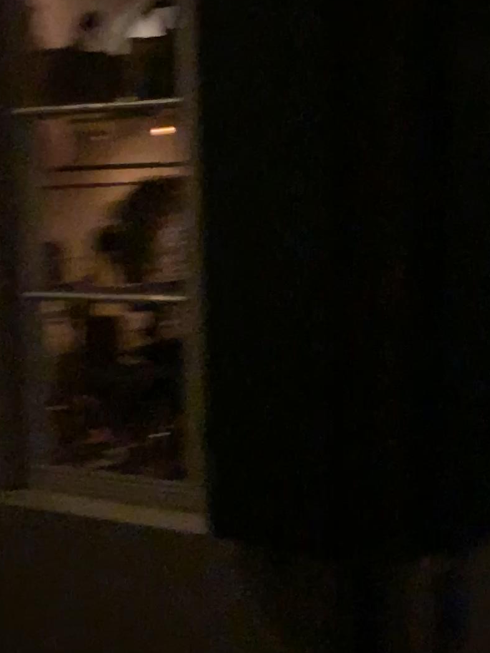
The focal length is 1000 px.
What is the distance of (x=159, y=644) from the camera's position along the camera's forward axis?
8.16 ft

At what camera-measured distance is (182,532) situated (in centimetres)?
242

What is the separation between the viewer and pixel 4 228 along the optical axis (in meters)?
2.67

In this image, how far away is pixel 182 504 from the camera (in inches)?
98.1

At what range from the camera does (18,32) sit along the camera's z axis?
2.63 meters

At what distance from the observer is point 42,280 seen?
277cm

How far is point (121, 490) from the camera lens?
8.60ft

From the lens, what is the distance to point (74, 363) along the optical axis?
9.54ft
